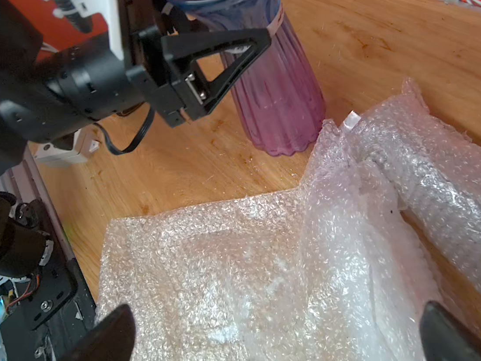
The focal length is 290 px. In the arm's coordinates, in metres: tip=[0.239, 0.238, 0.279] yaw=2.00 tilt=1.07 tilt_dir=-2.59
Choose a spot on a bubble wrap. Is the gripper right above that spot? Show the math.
Bubble wrap: pixel (232, 281)
Going straight down, the gripper lands at: (335, 351)
Error right in the picture: about -0.121 m
Error up in the picture: about 0.069 m
Picture right, in the arm's axes = (cos(yaw), sin(yaw)) = (cos(2.00), sin(2.00)) = (-0.416, 0.909)
Picture up, in the arm's axes = (-sin(yaw), cos(yaw)) = (-0.909, -0.416)
Move = error right * picture right + error up * picture up = -0.121 * (-0.416, 0.909) + 0.069 * (-0.909, -0.416) = (-0.012, -0.139) m
New position = tip + move = (0.239, 0.238) + (-0.012, -0.139) = (0.227, 0.099) m
Length of the move = sqrt((-0.012)^2 + (-0.139)^2) = 0.140 m
Lined up (within 0.02 m)? 0.140 >= 0.02, so no
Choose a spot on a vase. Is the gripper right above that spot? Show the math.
Vase: pixel (273, 86)
Going straight down, the gripper lands at: (335, 351)
Error right in the picture: about -0.033 m
Error up in the picture: about 0.215 m
Picture right, in the arm's axes = (cos(yaw), sin(yaw)) = (cos(2.00), sin(2.00)) = (-0.416, 0.909)
Picture up, in the arm's axes = (-sin(yaw), cos(yaw)) = (-0.909, -0.416)
Move = error right * picture right + error up * picture up = -0.033 * (-0.416, 0.909) + 0.215 * (-0.909, -0.416) = (-0.182, -0.119) m
New position = tip + move = (0.239, 0.238) + (-0.182, -0.119) = (0.057, 0.119) m
Length of the move = sqrt((-0.182)^2 + (-0.119)^2) = 0.217 m
Lined up (within 0.02 m)? 0.217 >= 0.02, so no
